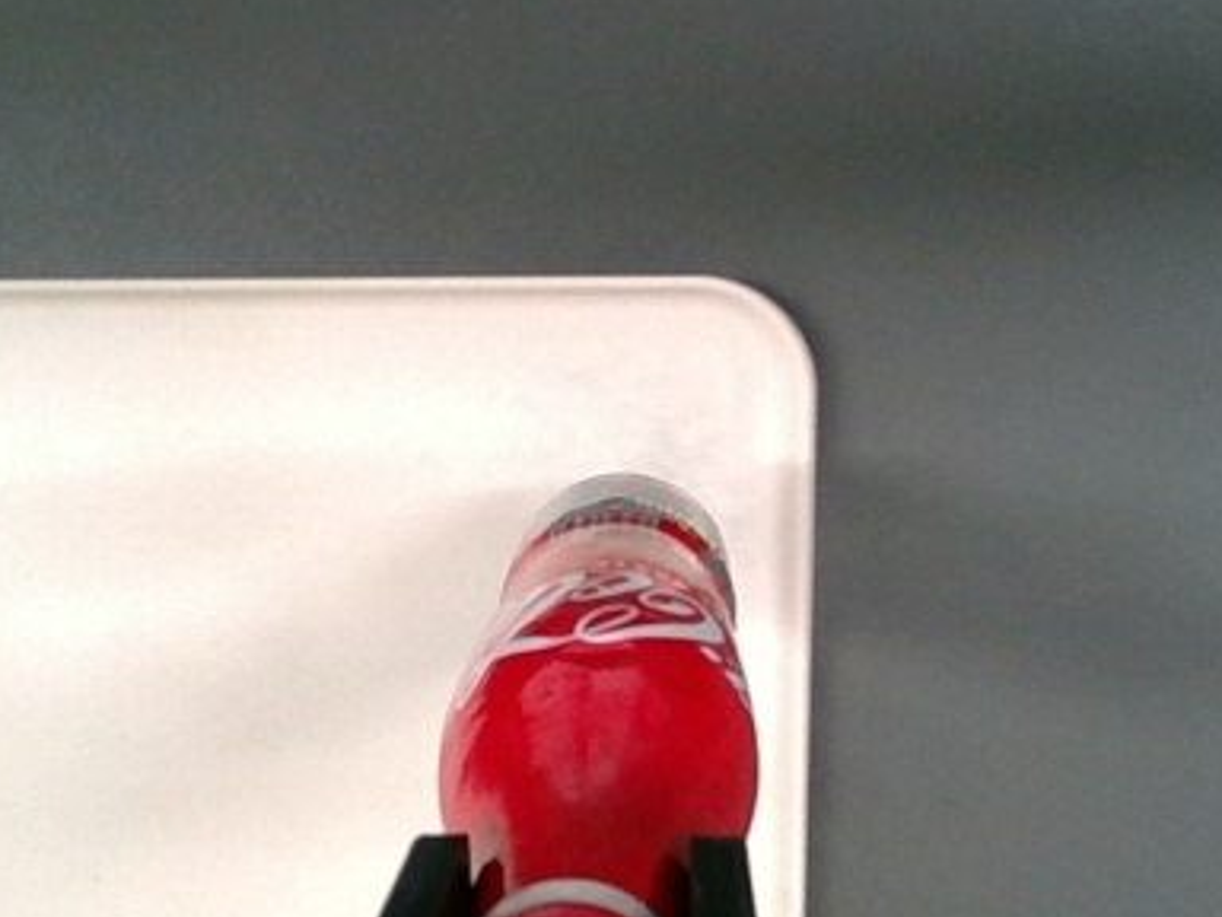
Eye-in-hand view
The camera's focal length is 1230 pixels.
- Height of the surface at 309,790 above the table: 0 millimeters
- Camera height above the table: 375 millimeters
